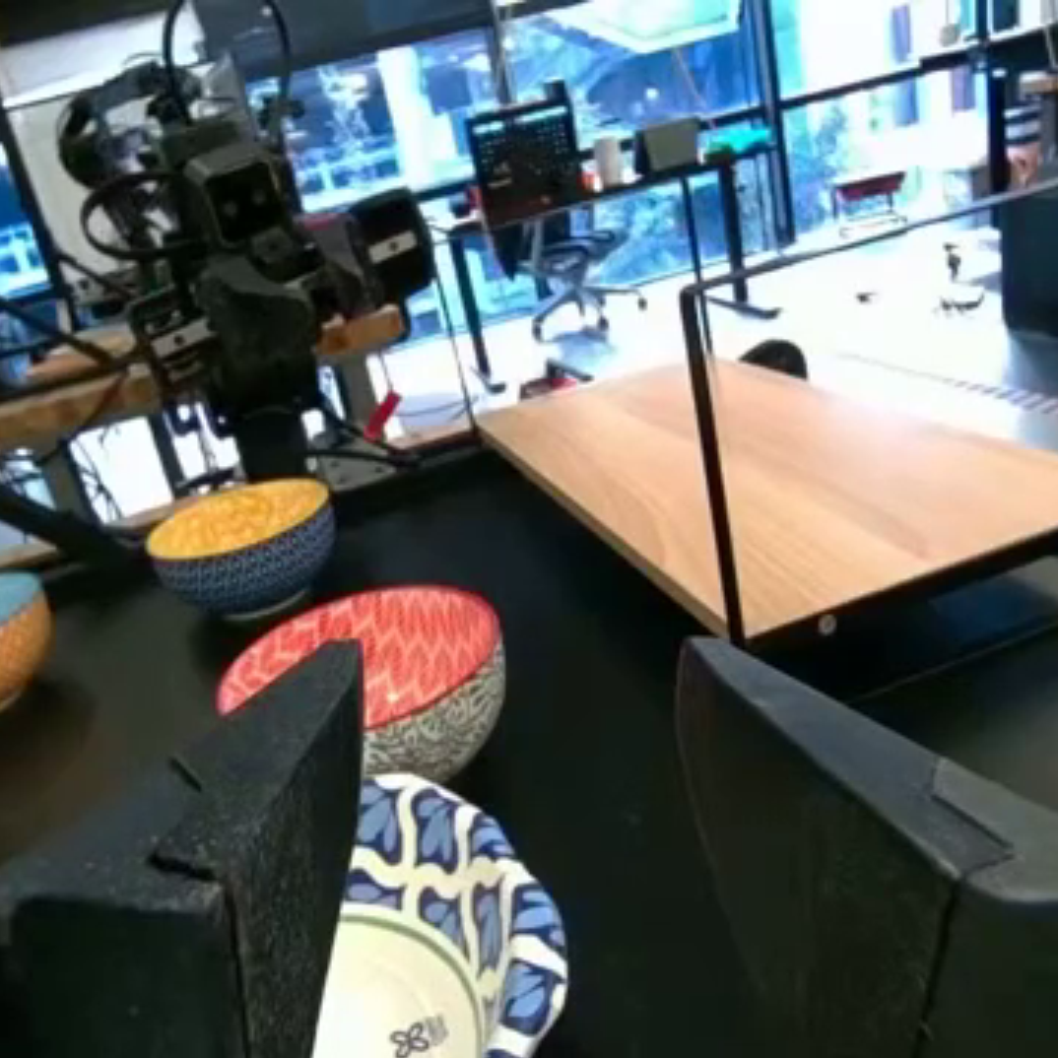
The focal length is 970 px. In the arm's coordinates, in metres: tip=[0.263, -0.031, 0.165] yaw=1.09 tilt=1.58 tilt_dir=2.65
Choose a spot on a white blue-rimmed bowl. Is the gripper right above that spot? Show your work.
White blue-rimmed bowl: at (447, 976)
Spot straight below the gripper: below the image
Error right in the image ≈ -0.050 m
Error up in the image ≈ 0.135 m
Image right, in the arm's axes = (cos(yaw), sin(yaw)) = (cos(1.09), sin(1.09)) = (0.462, 0.887)
Image up, in the arm's axes = (-sin(yaw), cos(yaw)) = (-0.887, 0.462)
Move = error right × image right + error up × image up = -0.050 × (0.462, 0.887) + 0.135 × (-0.887, 0.462) = (-0.143, 0.018) m
New position = tip + move = (0.263, -0.031) + (-0.143, 0.018) = (0.120, -0.013) m
Length of the move = √((-0.143)² + 0.018²) = 0.144 m
Lined up (within 0.02 m)? 0.144 ≥ 0.02, so no
